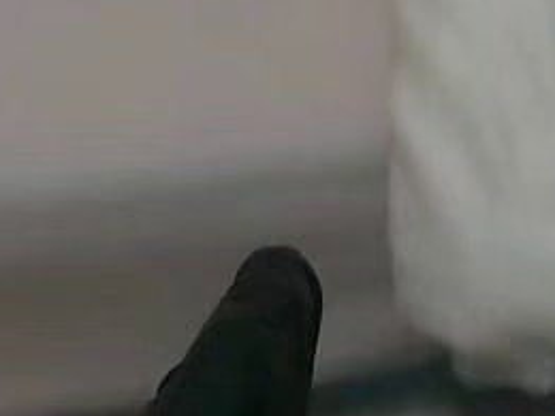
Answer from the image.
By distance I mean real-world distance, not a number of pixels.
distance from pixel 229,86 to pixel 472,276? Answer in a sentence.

Taking depth into account, pixel 229,86 and pixel 472,276 are 0.184 m apart.

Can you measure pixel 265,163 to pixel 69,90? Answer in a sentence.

From pixel 265,163 to pixel 69,90 it is 0.119 m.

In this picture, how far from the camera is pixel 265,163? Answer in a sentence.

Looking through the camera, pixel 265,163 is about 0.483 m away.

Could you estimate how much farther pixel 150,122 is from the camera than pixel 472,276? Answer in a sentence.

How much farther pixel 150,122 is than pixel 472,276 from the camera: 0.128 m.

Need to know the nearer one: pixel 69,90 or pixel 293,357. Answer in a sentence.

Out of pixel 69,90 and pixel 293,357, closest to the camera is pixel 293,357.

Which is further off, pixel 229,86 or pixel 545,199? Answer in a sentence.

Comparing pixel 545,199 and pixel 229,86, the more distant object is pixel 229,86.

